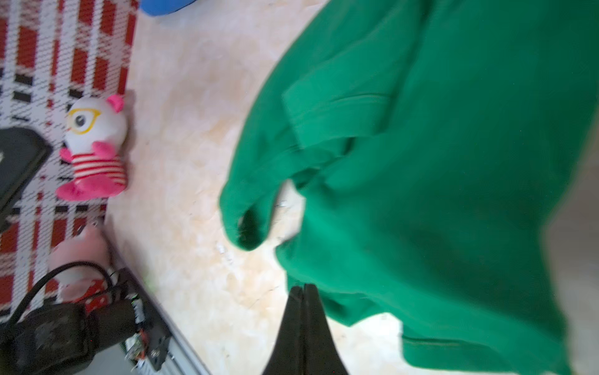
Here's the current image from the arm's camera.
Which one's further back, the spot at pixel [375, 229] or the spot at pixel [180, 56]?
the spot at pixel [180, 56]
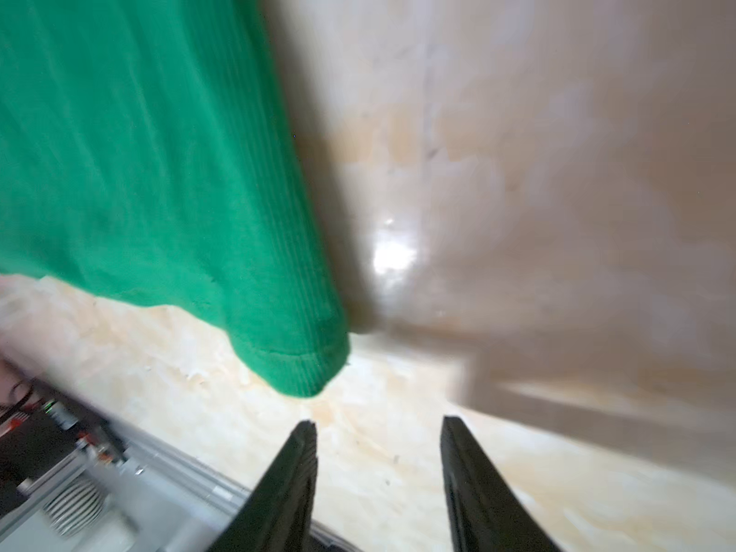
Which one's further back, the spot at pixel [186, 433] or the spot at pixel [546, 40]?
the spot at pixel [186, 433]
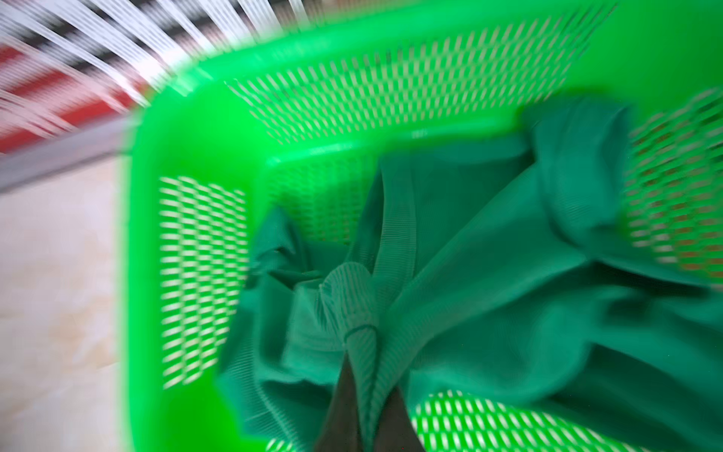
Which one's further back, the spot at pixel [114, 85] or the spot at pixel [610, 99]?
the spot at pixel [114, 85]
